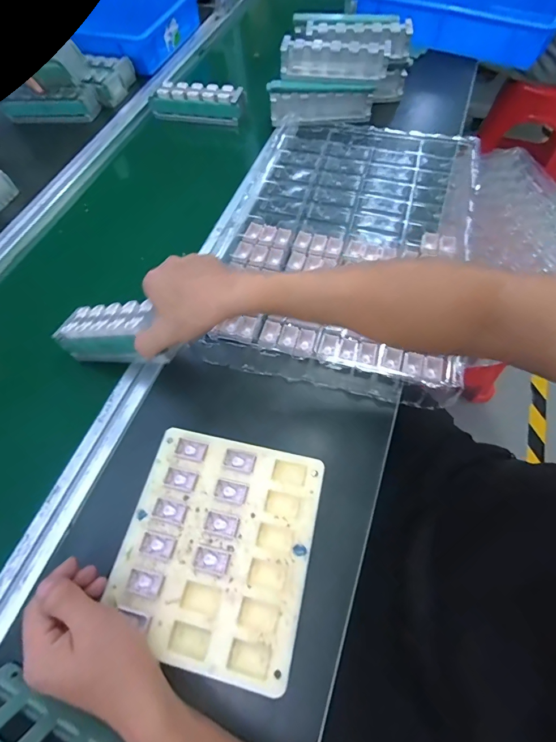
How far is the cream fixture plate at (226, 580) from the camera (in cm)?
35.0
